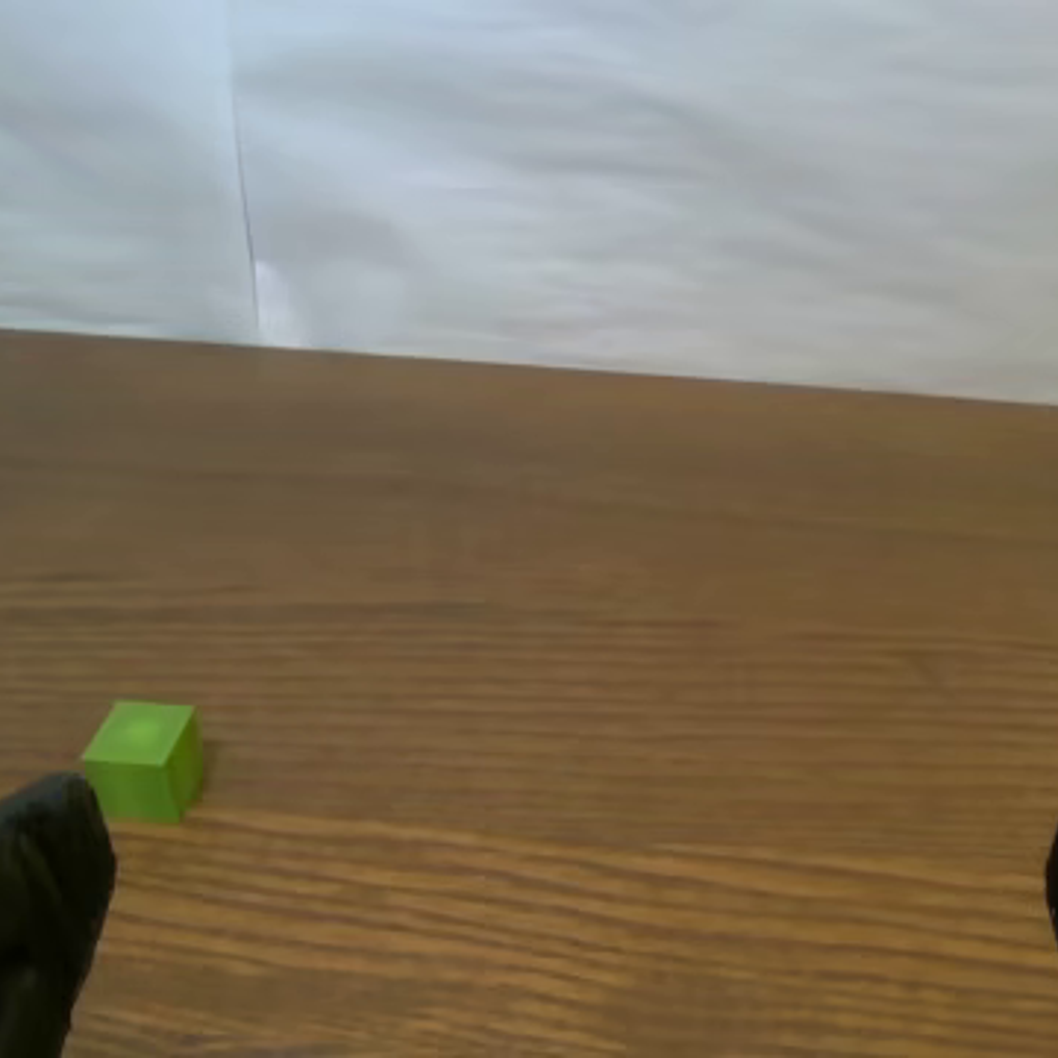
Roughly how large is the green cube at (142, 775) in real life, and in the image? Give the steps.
Actual size ~ 3.7 cm
Edge pixels: (142, 703), (142, 818)
Size in pixels = 818 - 703 = 115 px
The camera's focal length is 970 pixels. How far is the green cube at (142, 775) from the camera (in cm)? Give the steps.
Depth = focal length * actual size / size in pixels = 970 * 3.7 / 115 = 31.2 cm
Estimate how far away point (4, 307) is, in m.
0.64
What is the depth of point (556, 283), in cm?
61.0
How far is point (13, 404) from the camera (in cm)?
55.6
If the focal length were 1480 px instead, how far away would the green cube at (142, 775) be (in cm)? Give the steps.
Depth = focal length * actual size / size in pixels = 1480 * 3.7 / 115 = 47.6 cm
